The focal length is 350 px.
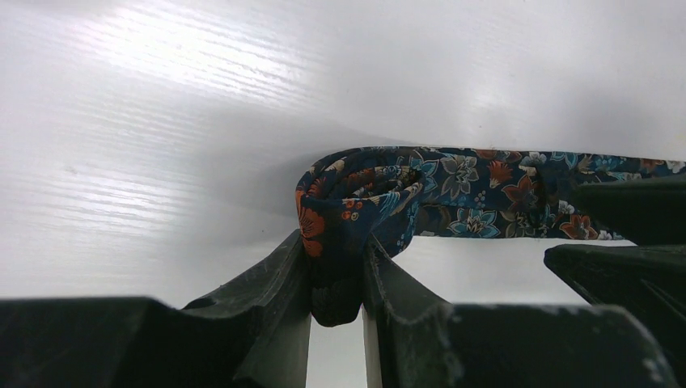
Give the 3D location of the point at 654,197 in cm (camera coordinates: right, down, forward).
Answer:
(16.8, 0.0, 19.1)

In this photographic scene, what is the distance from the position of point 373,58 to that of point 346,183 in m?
0.085

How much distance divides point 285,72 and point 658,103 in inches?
11.89

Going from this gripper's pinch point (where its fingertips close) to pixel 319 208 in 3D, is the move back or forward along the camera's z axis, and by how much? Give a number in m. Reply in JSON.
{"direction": "back", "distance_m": 0.037}

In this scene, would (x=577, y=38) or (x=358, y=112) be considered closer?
(x=358, y=112)

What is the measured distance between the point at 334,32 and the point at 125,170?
0.129 m

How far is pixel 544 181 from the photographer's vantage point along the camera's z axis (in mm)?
242

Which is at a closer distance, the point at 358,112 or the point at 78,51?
the point at 78,51

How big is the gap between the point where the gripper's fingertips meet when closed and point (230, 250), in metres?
0.080

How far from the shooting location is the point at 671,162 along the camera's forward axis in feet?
0.929

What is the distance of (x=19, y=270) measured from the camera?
16.8 cm

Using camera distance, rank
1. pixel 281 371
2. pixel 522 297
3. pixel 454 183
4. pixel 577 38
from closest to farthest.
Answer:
pixel 281 371 < pixel 454 183 < pixel 577 38 < pixel 522 297

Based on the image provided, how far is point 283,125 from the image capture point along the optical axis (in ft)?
0.632

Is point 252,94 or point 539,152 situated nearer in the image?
point 252,94

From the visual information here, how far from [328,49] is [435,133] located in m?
0.084

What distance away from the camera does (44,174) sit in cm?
16.3

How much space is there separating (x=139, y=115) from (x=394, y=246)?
13.8 cm

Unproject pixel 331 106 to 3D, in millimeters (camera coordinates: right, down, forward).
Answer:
(-9, -52, 199)

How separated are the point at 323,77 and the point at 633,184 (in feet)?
0.608

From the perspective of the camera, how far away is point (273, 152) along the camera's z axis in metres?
0.194

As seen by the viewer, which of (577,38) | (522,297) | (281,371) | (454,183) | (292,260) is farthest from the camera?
(522,297)

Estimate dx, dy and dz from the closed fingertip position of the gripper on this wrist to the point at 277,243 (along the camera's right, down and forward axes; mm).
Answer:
(-37, 10, 57)

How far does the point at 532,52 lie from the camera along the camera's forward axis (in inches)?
9.19

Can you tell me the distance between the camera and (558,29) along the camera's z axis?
0.236m

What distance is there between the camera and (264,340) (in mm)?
69

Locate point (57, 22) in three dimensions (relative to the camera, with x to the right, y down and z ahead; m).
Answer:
(-0.127, -0.077, 0.152)

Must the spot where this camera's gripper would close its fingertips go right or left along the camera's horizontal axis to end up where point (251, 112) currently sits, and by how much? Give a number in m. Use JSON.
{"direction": "left", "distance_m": 0.047}
